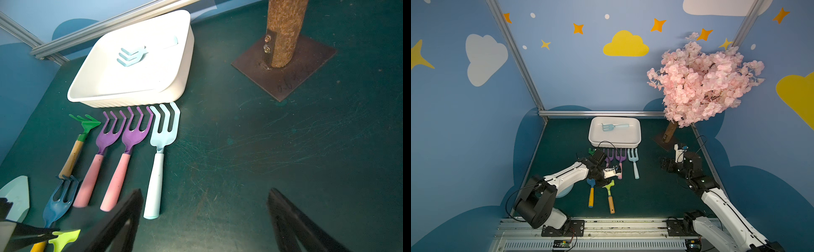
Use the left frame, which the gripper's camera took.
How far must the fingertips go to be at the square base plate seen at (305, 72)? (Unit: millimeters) 308 mm
